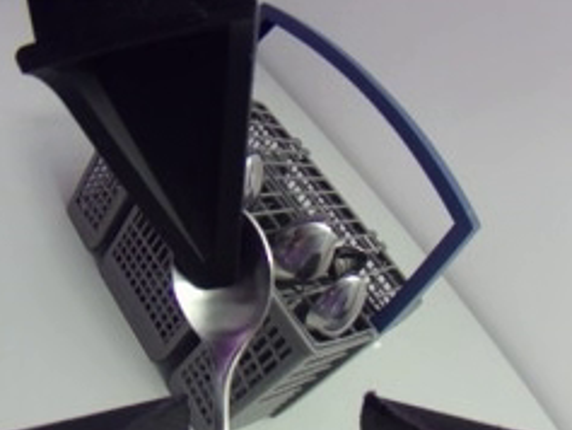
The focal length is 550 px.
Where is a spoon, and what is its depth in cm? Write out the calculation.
Location: (307, 242)
Edge pixels: (305, 221), (305, 281)
Span in the image = 281 - 221 = 60 px
Real span: about 3.3 cm
Depth = focal length * real span / span in the image = 550 * 3.3 / 60 = 30.2 cm
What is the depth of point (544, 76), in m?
0.655
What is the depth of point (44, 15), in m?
0.105
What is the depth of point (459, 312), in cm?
72.7
